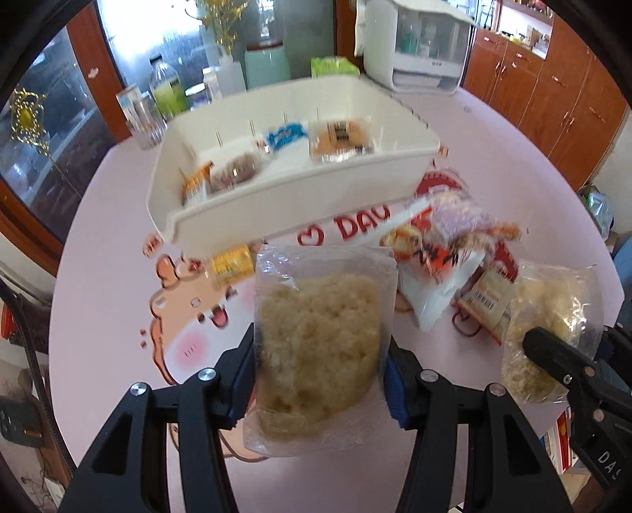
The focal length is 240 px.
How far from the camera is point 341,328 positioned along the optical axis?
95 millimetres

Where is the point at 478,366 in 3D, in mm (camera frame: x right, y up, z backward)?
(166, -100, -189)

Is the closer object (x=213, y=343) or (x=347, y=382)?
(x=347, y=382)

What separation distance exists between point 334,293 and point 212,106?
36.8cm

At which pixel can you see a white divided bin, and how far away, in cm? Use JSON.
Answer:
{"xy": [300, 197], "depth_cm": 22.3}

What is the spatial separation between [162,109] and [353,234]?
533 mm

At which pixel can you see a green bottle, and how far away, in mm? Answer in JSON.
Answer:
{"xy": [170, 91], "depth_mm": 364}

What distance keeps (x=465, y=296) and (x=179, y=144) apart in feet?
1.44

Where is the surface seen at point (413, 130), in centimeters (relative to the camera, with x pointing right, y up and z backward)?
(12.2, 16.8, -24.8)

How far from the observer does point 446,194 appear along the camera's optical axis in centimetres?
24.5

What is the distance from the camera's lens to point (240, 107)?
31.4 centimetres

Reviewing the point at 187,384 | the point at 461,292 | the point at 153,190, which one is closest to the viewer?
the point at 187,384

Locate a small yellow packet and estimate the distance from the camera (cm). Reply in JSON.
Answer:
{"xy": [231, 264], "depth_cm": 23.2}

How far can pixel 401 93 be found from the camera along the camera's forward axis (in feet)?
1.51

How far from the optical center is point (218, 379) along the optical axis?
73 millimetres

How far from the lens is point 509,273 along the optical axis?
0.763 feet

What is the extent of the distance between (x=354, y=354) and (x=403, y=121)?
0.959 ft

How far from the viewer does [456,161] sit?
32.9 cm

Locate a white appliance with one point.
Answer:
(419,43)

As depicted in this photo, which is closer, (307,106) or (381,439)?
(381,439)

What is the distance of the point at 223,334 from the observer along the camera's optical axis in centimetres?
21.9
